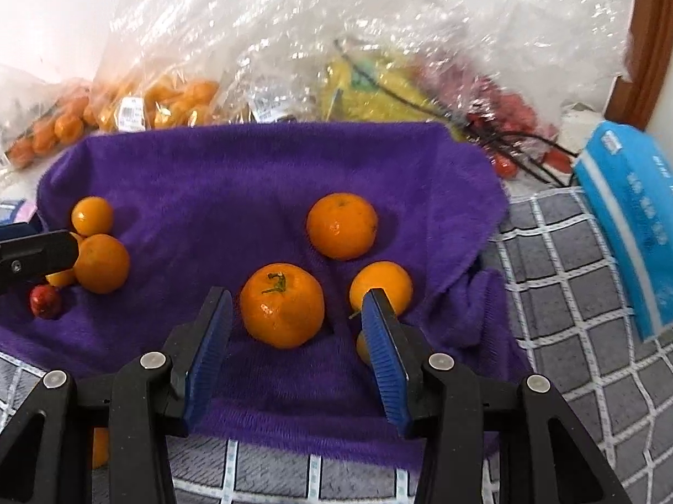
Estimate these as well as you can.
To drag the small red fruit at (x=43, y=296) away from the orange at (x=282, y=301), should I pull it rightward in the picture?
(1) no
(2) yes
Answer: 1
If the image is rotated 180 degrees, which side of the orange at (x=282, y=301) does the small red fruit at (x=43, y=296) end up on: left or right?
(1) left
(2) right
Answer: 2
